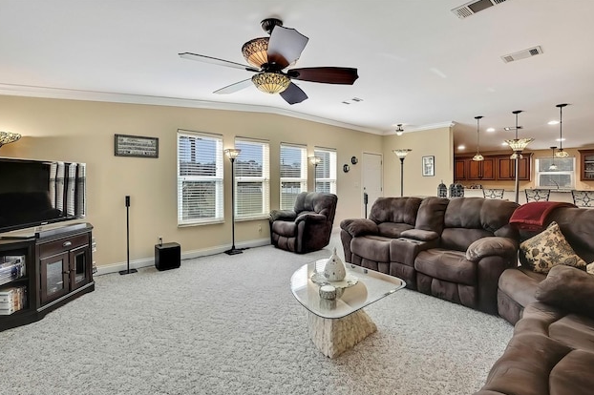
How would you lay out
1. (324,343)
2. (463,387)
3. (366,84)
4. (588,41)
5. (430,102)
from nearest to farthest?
(463,387) → (324,343) → (588,41) → (366,84) → (430,102)

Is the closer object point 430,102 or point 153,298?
point 153,298

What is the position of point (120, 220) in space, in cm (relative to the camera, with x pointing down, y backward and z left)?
(35, -438, 266)

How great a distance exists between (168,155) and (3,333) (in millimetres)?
2966

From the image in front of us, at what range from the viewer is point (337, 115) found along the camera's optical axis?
253 inches

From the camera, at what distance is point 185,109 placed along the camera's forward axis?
4916 millimetres

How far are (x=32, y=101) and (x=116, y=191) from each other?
1514 mm

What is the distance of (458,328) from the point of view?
2.53m

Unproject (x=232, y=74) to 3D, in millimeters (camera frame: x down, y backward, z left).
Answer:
(-1590, -3753, 833)

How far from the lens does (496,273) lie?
8.97ft

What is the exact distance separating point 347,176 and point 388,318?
501cm

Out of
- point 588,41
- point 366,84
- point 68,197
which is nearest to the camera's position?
point 588,41

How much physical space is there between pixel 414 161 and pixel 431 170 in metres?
0.52

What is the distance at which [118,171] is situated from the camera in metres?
4.36

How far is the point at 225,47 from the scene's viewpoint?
300cm

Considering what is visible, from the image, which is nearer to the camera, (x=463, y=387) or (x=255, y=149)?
(x=463, y=387)

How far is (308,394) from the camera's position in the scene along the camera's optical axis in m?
1.75

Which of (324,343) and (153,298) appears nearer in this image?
(324,343)

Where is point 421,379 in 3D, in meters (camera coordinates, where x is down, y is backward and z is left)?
(1.19, -1.88, -0.82)

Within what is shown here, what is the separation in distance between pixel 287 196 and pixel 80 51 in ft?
13.6

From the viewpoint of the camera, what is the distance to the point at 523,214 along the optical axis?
2960mm

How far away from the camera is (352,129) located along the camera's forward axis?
7531mm

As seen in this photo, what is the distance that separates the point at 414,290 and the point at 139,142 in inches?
175
